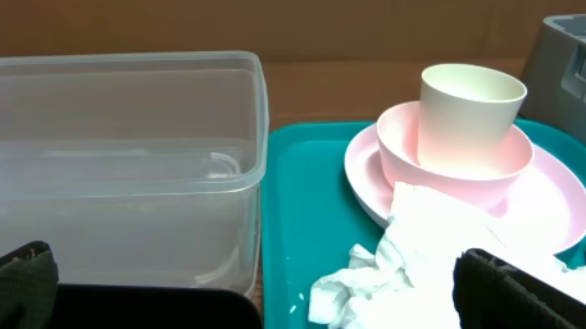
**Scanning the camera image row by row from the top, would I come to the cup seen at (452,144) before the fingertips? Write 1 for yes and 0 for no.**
1

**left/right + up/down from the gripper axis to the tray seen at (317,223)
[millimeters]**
47 right, 148 down

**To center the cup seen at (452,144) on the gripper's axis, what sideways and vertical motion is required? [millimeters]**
155 right, 93 down

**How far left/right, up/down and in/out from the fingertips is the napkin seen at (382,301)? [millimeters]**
73 right, 130 down, 99 forward

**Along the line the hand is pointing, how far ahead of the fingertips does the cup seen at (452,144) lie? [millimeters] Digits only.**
219

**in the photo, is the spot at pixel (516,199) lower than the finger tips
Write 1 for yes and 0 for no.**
0

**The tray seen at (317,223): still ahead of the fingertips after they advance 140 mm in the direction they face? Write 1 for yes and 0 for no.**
1

